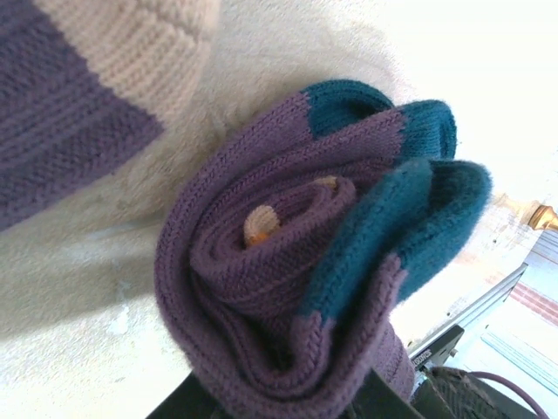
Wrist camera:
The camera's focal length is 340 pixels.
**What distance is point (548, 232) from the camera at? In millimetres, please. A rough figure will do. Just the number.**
490

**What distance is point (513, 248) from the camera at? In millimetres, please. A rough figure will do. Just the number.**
380

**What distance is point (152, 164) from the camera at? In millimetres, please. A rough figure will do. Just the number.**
75

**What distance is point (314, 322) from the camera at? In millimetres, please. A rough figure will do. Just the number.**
64

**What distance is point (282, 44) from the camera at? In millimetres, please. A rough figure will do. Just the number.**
80

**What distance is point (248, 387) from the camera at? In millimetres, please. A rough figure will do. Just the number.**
61

